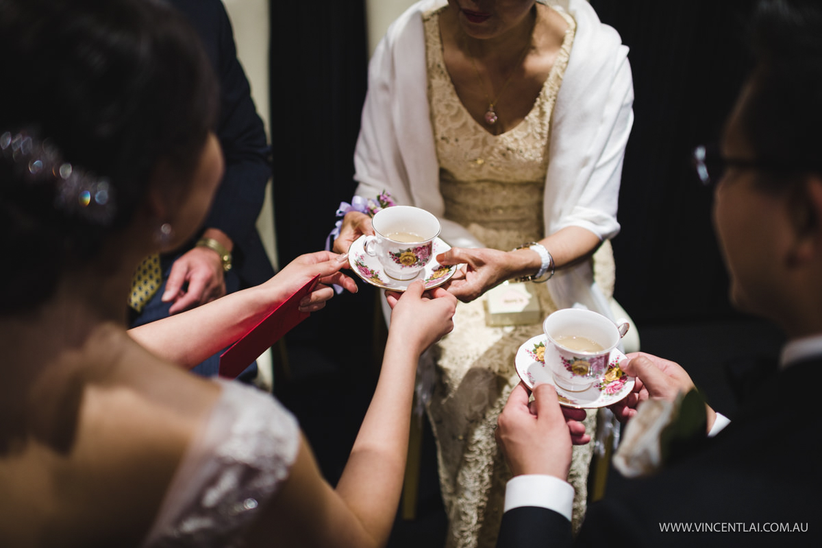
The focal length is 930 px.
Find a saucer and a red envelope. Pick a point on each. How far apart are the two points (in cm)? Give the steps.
Saucer: pixel (567, 398), depth: about 108.6 cm
Red envelope: pixel (264, 333), depth: about 108.2 cm
Offset in the image plane: about 36.0 cm
Depth offset = 108.6 - 108.2 = 0.4 cm
Total distance = sqrt(offset in the image plane^2 + depth offset^2) = sqrt(36.0^2 + 0.4^2) = 36.0 cm
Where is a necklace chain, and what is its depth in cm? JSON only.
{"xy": [492, 103], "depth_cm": 144.5}
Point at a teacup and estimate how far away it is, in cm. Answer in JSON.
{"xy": [580, 346], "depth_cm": 111.7}
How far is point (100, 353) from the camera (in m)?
0.794
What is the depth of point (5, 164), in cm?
70.6
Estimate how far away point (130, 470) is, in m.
0.771
